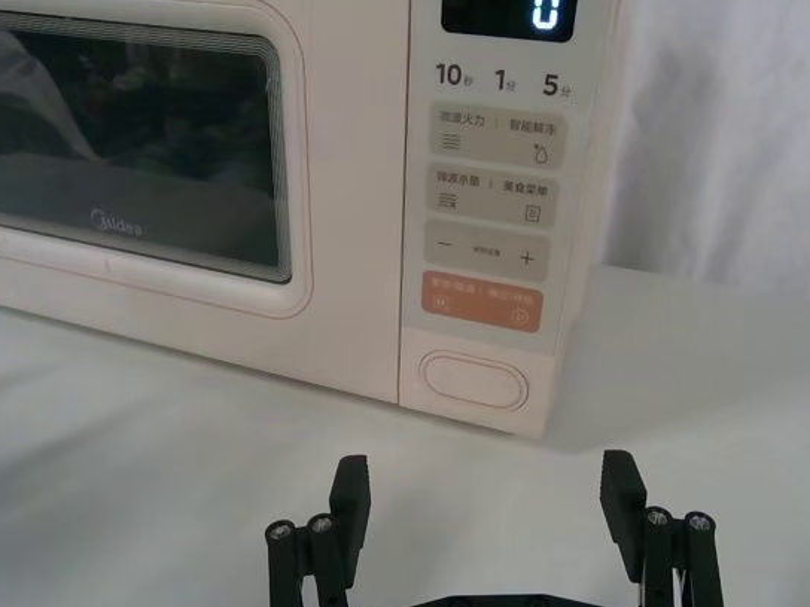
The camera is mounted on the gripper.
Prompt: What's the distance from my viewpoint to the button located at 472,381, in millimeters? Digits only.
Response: 303

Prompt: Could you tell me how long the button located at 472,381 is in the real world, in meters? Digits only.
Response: 0.057

